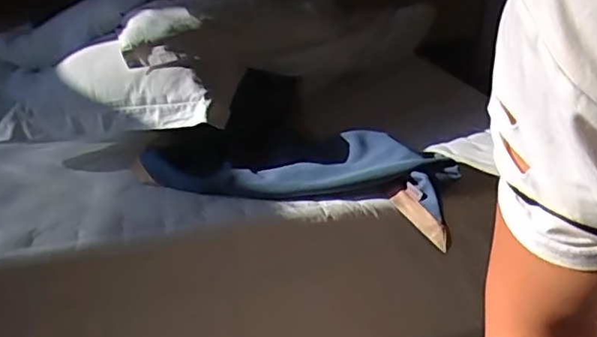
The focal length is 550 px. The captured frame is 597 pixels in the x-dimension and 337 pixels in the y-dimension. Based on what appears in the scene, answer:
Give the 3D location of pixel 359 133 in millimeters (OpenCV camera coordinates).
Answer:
(120, -69, 1074)

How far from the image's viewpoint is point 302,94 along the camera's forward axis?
4.305 feet

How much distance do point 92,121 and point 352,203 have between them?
526mm

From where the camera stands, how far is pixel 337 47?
132.7 cm

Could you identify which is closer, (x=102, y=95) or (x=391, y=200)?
(x=391, y=200)

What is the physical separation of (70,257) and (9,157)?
43.6cm

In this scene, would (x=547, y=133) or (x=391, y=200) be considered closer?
(x=547, y=133)

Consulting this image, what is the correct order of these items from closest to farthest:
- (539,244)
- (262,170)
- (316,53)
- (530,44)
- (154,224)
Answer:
(530,44) < (539,244) < (154,224) < (262,170) < (316,53)

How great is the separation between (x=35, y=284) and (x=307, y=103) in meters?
0.743

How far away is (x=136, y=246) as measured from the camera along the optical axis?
82.5cm

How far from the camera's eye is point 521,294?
0.288 metres

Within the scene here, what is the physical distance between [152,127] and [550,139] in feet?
3.010

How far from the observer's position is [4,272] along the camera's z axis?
81.4cm

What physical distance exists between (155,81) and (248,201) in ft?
1.025

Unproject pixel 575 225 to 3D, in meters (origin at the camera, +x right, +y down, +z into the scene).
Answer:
(0.124, 0.025, 0.241)

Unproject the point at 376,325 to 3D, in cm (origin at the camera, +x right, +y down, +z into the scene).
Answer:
(14.2, 28.5, 98.7)

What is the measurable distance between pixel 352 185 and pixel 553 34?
76.2 cm

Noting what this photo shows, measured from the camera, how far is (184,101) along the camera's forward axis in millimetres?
1011

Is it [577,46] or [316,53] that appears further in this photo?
[316,53]

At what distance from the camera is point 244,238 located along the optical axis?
32.52 inches

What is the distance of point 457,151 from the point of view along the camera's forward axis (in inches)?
46.75

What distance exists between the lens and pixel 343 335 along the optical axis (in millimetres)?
981

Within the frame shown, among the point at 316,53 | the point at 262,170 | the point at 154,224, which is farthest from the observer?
the point at 316,53
